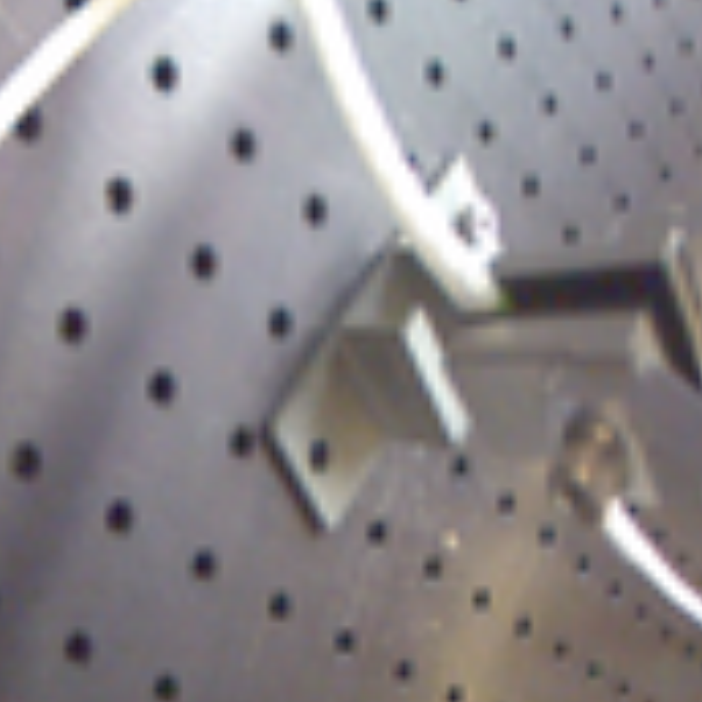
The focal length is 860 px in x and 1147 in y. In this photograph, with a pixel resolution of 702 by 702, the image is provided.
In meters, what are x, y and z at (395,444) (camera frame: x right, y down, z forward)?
(0.013, 0.020, 0.240)

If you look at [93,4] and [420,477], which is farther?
[420,477]

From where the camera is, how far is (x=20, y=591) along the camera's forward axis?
17.4 centimetres

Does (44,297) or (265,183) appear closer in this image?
(44,297)

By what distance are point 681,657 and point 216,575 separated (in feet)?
0.80

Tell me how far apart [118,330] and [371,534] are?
0.09 metres

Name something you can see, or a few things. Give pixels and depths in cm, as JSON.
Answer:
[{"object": "fixture", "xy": [387, 387], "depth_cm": 21.8}]

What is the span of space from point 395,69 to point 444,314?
0.06m

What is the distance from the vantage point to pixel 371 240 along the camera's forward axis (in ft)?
0.76

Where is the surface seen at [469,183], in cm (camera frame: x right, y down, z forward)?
(3.5, -3.7, 24.8)

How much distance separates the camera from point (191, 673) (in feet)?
0.66

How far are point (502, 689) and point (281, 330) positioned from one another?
124 mm

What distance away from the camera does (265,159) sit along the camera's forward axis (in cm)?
20.9

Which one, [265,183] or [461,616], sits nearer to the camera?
[265,183]

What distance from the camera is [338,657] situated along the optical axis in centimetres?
23.1

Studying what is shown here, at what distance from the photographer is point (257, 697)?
0.21 metres

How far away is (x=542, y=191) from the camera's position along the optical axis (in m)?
0.28

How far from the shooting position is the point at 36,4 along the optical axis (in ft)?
0.56
